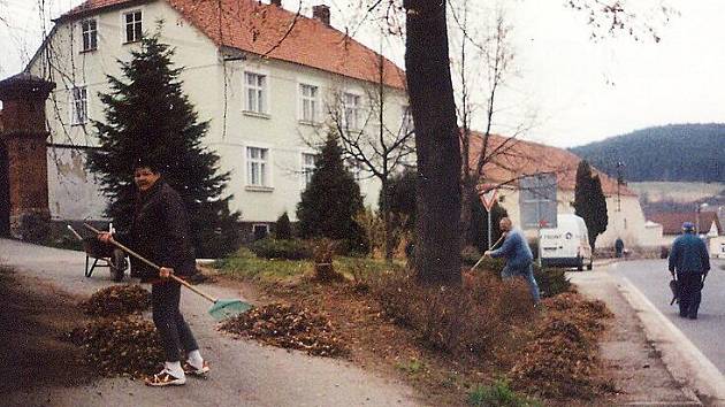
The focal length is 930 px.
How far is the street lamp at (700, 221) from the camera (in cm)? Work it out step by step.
Opposite edges: (701, 203), (701, 234)
Actual span ≈ 33.8 cm
Span in the image = 234 − 203 = 31 px
Distance = focal length × actual span / span in the image = 930 × 33.8 / 31 = 1014.0 cm
